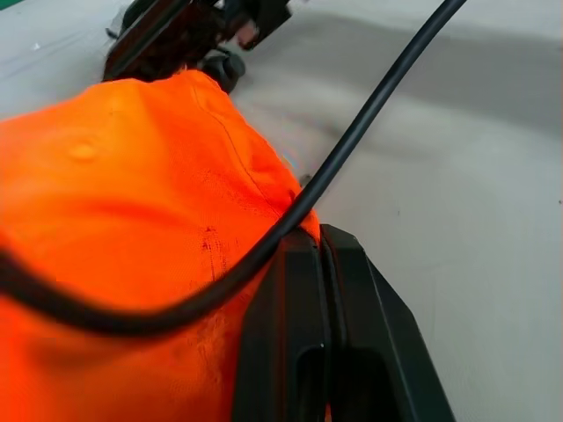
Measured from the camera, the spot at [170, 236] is 10 cm away.
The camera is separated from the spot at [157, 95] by 12 cm.
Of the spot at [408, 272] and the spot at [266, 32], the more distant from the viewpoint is the spot at [266, 32].
